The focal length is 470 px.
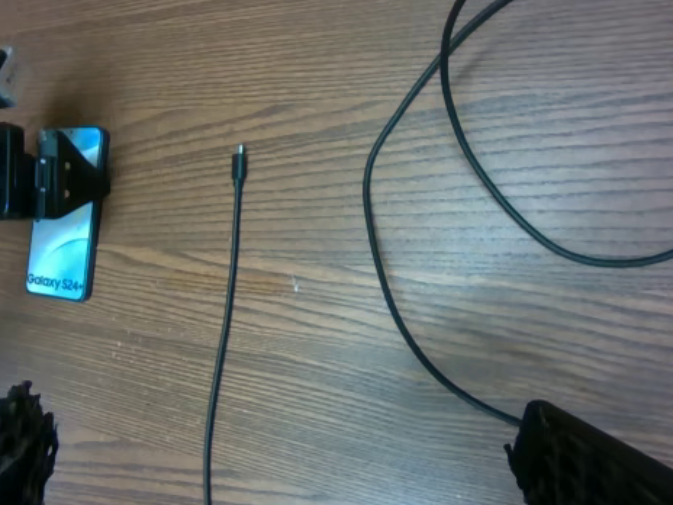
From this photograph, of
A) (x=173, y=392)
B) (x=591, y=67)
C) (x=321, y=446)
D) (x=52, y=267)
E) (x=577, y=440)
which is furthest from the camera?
(x=52, y=267)

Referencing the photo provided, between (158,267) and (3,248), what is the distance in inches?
7.45

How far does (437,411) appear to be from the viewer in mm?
315

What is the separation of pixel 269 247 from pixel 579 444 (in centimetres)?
29.2

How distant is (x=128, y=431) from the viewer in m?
0.381

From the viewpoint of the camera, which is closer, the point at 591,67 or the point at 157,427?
the point at 591,67

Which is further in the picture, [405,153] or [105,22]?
[105,22]

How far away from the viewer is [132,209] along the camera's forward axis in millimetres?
393

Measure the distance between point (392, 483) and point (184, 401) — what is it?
169 mm

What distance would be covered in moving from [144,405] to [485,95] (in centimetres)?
35.1

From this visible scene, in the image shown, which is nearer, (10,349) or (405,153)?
(405,153)

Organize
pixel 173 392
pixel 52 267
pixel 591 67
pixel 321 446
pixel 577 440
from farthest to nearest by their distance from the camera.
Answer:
pixel 52 267 → pixel 173 392 → pixel 321 446 → pixel 591 67 → pixel 577 440

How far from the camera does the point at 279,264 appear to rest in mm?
352

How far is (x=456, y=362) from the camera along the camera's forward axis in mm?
314

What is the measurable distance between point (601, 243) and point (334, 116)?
19.2cm

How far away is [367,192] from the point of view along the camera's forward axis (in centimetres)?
33.5

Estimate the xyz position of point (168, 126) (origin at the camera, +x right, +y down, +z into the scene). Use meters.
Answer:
(-0.143, -0.107, 0.388)

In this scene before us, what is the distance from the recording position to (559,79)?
12.10 inches

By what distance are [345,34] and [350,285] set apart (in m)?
0.185

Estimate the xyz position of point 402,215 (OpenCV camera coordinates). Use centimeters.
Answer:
(4.4, -2.5, 32.9)

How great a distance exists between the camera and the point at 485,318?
1.019ft

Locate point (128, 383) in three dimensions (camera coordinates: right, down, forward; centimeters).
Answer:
(-17.7, 11.2, 38.4)

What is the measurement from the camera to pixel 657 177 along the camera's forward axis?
290 millimetres
